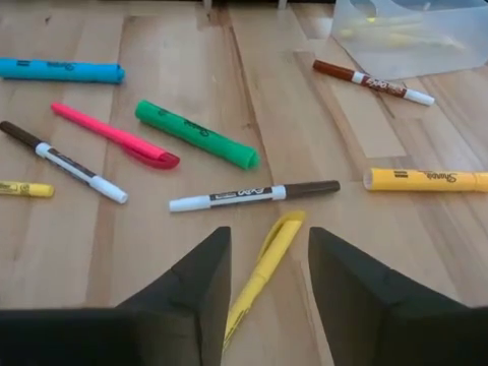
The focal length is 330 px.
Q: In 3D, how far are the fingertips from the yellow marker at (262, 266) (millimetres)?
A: 115 mm
